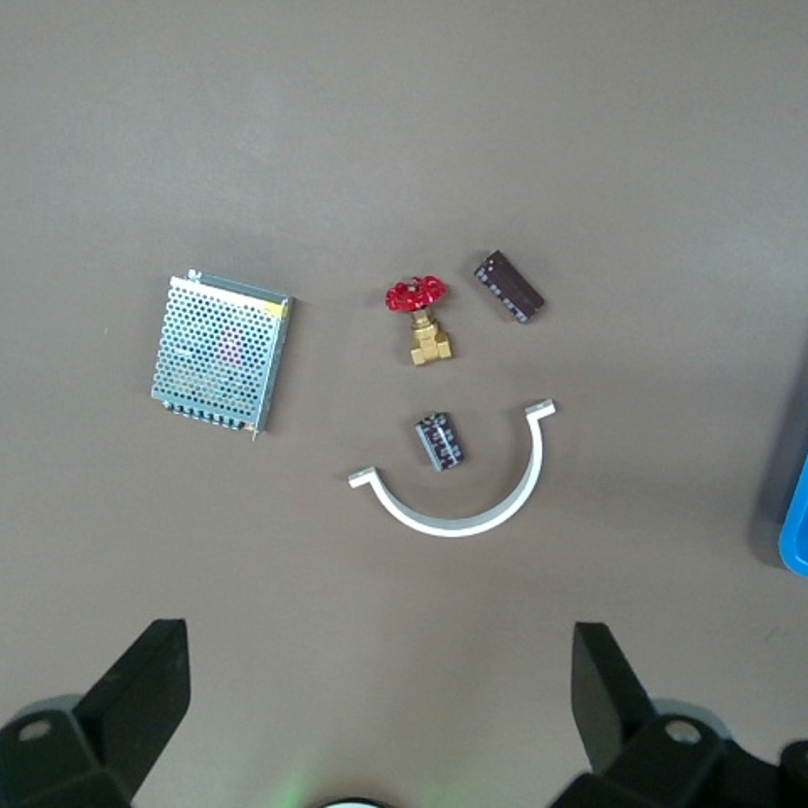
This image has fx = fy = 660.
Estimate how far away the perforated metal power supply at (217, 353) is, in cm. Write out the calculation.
Real size ~ 12.7 cm
Endpoints: (202, 419), (234, 281)
Size in the image = sqrt((234 - 202)**2 + (419 - 281)**2) = 142 px
Depth = focal length * real size / size in the image = 660 * 12.7 / 142 = 59.0 cm
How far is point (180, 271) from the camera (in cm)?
58.9
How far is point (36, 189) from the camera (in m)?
0.578
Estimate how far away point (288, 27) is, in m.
0.543
